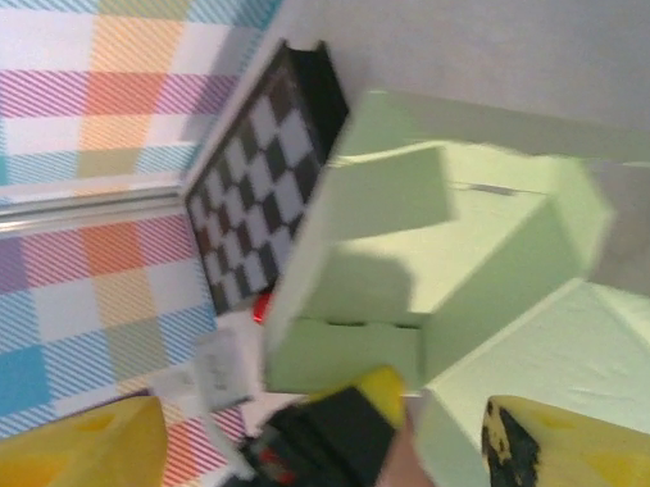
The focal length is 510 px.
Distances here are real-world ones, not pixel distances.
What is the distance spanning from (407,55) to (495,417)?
33.4 centimetres

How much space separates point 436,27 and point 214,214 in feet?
1.229

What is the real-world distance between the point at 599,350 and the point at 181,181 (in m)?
0.785

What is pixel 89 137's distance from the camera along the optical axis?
661mm

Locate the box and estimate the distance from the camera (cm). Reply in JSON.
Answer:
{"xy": [475, 245], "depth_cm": 24.4}

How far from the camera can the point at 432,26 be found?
0.348 meters

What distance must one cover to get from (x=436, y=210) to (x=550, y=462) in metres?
0.102

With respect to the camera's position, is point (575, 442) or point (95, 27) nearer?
point (575, 442)

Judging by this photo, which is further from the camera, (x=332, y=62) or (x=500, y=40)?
(x=332, y=62)

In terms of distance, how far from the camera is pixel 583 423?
0.256 feet

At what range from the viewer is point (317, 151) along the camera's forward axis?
420 millimetres

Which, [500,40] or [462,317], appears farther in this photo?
[500,40]

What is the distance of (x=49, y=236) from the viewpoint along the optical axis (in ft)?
2.618

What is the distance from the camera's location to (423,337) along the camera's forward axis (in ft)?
1.029

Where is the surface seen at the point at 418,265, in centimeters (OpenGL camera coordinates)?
(4.8, -1.1, -25.9)

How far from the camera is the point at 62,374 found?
29.18 inches

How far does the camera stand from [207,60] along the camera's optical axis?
1.934ft

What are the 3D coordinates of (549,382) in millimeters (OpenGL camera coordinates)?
(103, -64, -234)
